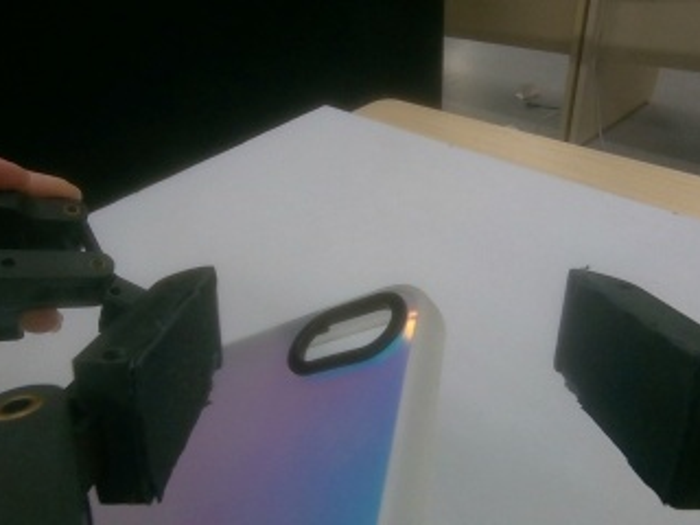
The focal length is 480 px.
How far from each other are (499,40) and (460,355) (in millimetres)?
1742

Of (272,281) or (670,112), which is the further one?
(670,112)

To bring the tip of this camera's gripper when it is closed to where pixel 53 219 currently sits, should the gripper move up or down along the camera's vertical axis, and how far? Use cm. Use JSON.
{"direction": "up", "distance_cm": 2.2}

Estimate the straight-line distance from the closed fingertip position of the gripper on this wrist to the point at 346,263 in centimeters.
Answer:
22.5

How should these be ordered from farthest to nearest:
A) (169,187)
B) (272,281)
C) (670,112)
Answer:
1. (670,112)
2. (169,187)
3. (272,281)

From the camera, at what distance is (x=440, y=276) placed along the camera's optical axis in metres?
0.315

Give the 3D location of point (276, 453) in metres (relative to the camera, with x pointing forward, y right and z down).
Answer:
(0.094, -0.015, 0.038)

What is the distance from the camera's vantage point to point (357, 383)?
0.305 feet

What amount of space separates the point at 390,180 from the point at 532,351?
211 millimetres

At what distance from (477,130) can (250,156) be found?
246 millimetres

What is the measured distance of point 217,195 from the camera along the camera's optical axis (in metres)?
0.438

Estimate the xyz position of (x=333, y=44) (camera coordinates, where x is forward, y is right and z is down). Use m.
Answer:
(1.299, -0.045, -0.596)

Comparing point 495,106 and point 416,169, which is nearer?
point 416,169

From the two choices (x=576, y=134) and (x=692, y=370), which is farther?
(x=576, y=134)

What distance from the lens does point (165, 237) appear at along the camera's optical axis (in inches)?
15.56

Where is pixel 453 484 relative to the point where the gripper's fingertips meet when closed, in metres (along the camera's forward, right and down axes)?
(0.096, 0.038, 0.089)

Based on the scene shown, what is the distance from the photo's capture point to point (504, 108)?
6.784 feet

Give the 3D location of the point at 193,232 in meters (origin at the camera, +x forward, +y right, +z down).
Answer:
(0.395, -0.131, -0.025)

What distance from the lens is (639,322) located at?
7.5cm

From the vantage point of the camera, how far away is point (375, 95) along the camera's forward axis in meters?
1.459

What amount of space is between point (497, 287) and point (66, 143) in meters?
0.887

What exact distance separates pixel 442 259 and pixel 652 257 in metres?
0.131

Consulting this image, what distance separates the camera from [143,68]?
0.955 meters

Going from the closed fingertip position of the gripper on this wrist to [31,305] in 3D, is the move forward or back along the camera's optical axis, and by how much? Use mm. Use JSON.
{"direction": "forward", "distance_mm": 30}

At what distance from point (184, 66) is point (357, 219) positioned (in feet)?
2.717

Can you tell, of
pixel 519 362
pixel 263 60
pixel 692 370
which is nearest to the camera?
pixel 692 370

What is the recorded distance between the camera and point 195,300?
0.270 ft
